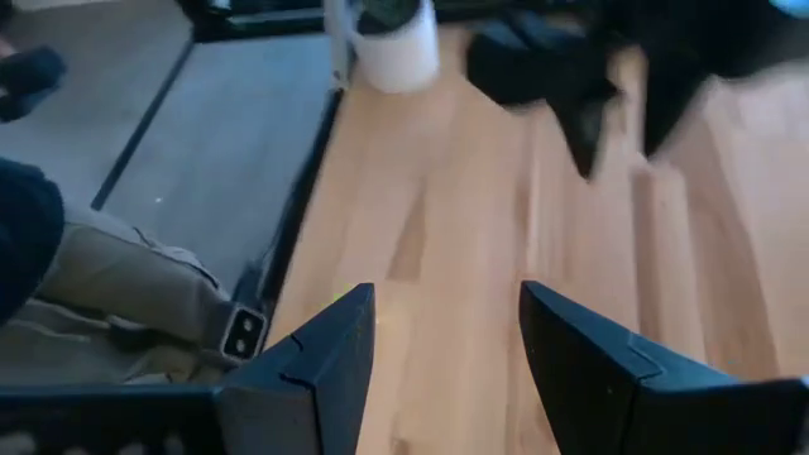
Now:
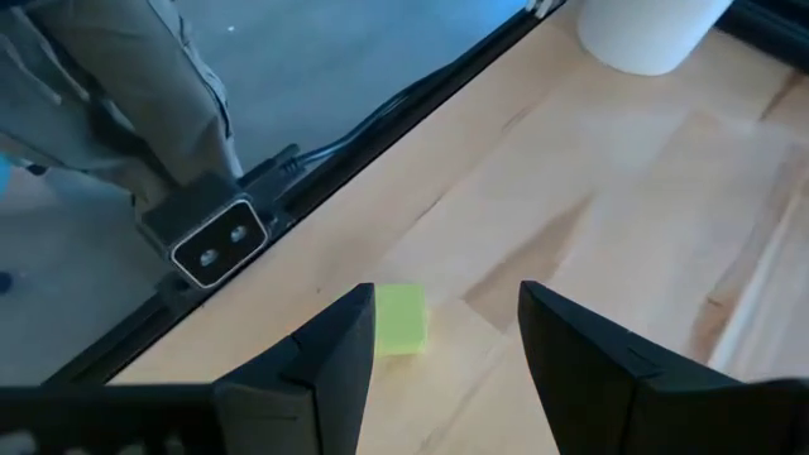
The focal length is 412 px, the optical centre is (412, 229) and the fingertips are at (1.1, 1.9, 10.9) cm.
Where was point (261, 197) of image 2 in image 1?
[248, 299]
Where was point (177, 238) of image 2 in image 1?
[220, 341]
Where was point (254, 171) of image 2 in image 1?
[236, 290]
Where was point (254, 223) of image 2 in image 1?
[252, 316]
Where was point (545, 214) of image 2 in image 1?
[405, 207]
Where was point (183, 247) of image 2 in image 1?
[225, 346]
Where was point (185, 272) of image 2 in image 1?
[234, 359]
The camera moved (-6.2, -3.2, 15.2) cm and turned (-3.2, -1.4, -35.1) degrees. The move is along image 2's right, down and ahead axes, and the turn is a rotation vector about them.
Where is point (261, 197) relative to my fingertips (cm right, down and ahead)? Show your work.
Match in image 1: (248, 299)
Lens distortion: small
Corrected for the turn = (248, 299) rotated by (3.2, 1.4, 35.1) degrees = (256, 174)
Shift in y = 174 - 197 = -23 px
Pixels from centre = 174 - 229 = -55 px
Depth = (focal length * move down - pixels from centre * move ahead) / shift = (412 * (-3.2) - (-55) * 15.2) / (-23) = (-1318.4 - (-836)) / (-23) = -482.4 / (-23) = 21.0 cm
Right of the camera = (x - centre x) * depth / focal length = (261 - 412) * 21.0 / 412 = -7.7 cm
Down from the camera = (y - centre y) * depth / focal length = (197 - 229) * 21.0 / 412 = -1.6 cm
From the fingertips = (right, down, depth) - fingertips = (-7.7, -1.6, 21.0) - (1.1, 1.9, 10.9) = (-8.8, -3.5, 10.1) cm
Is that point where the fingertips would close? no
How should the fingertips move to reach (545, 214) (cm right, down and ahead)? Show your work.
Match in image 1: (405, 207)
Lens distortion: small
Corrected for the turn = (405, 207) rotated by (3.2, 1.4, 35.1) degrees = (435, 188)
Shift in x = 435 - 545 = -110 px
Pixels from centre = 435 - 412 = 23 px
Depth = (focal length * move right - pixels from centre * move ahead) / shift = (412 * (-6.2) - 23 * 15.2) / (-110) = (-2554.4 - 349.6) / (-110) = -2904 / (-110) = 26.4 cm
Right of the camera = (x - centre x) * depth / focal length = (545 - 412) * 26.4 / 412 = 8.5 cm
Down from the camera = (y - centre y) * depth / focal length = (214 - 229) * 26.4 / 412 = -1.0 cm
From the fingertips = (right, down, depth) - fingertips = (8.5, -1.0, 26.4) - (1.1, 1.9, 10.9) = (7.4, -2.9, 15.5) cm
Is that point where the fingertips would close? no
